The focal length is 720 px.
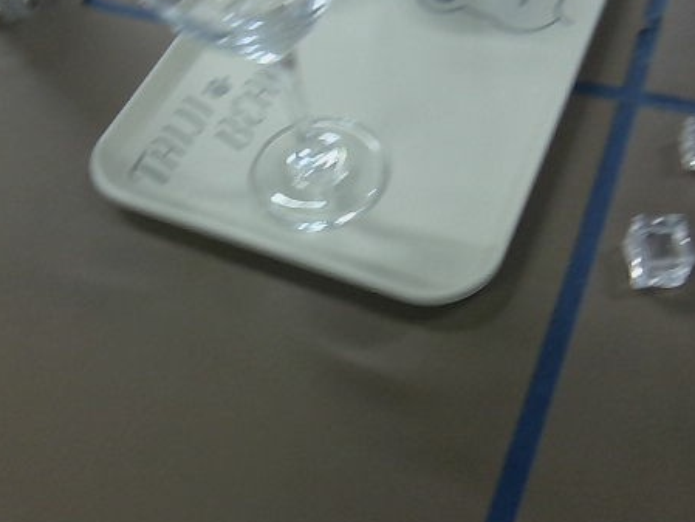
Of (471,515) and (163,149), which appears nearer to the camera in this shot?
(471,515)

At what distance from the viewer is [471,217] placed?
1.109 ft

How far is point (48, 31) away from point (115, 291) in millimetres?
218

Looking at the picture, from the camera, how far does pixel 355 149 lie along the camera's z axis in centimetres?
37.1

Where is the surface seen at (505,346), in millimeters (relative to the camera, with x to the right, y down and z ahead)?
(66, 36, 303)

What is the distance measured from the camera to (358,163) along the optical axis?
36.6 centimetres

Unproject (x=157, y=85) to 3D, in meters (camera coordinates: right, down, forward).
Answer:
(-0.110, -0.101, 0.415)

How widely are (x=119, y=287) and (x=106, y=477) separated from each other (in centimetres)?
9.4

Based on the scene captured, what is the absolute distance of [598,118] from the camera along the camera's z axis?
0.357m

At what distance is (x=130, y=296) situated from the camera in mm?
348

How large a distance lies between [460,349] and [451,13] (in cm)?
20.6

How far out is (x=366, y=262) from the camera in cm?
33.5

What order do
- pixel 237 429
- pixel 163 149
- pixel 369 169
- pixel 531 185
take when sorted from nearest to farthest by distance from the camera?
pixel 237 429, pixel 531 185, pixel 369 169, pixel 163 149

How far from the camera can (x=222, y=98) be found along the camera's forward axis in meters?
0.406

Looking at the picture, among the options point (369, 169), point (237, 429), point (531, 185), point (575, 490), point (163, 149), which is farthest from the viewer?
point (163, 149)

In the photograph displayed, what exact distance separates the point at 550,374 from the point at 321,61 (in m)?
0.218

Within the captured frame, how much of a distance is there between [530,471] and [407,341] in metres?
0.073

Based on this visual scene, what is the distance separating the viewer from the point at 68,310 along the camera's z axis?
0.350 m

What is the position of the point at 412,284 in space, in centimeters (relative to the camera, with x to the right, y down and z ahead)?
(2.9, 1.0, 32.5)

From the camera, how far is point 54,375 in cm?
33.2

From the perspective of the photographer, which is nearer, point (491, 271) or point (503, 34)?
point (491, 271)

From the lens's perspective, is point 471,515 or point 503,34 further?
point 503,34

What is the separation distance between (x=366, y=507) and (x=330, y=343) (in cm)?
7.3
